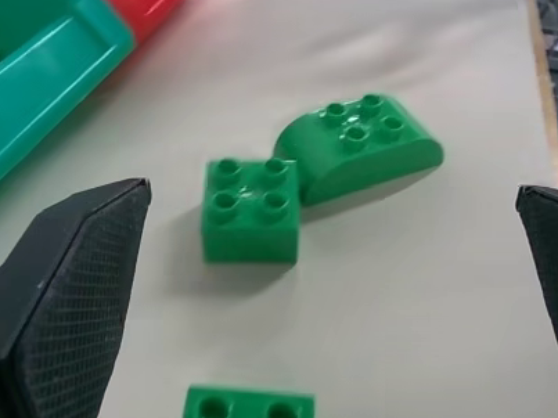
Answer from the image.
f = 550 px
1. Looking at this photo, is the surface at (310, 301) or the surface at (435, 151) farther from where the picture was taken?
The surface at (435, 151).
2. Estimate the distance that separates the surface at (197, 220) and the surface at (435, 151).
Approximately 98 millimetres.
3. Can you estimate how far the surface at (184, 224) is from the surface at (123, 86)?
Approximately 96 millimetres.
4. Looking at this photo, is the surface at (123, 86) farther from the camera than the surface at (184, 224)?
Yes.
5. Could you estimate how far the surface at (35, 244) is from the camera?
Approximately 73 millimetres.
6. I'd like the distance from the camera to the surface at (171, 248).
Approximately 197 millimetres.
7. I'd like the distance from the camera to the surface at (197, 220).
Approximately 206 millimetres.
